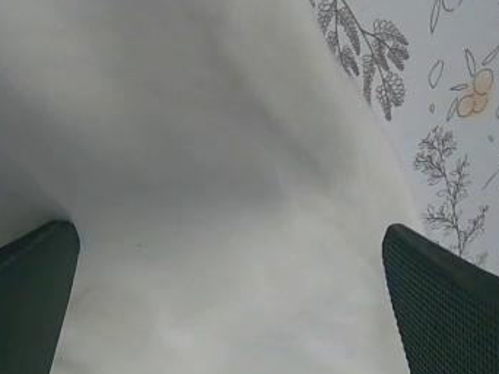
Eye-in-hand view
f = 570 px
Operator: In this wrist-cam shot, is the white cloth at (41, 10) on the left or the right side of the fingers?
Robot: left
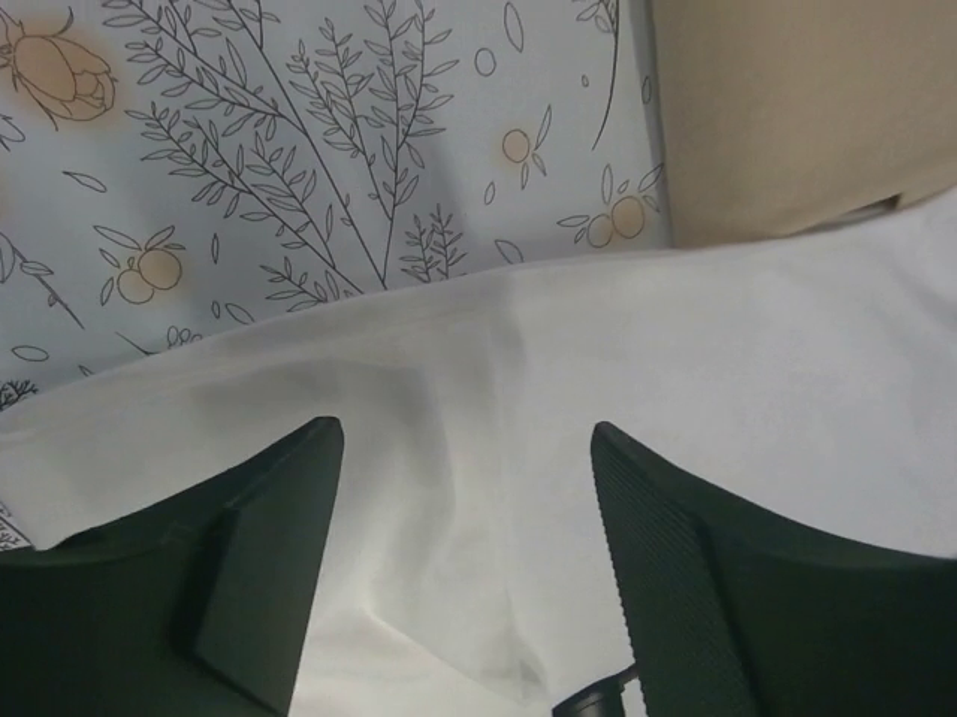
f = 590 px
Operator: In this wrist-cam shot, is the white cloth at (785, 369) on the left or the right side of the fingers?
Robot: right
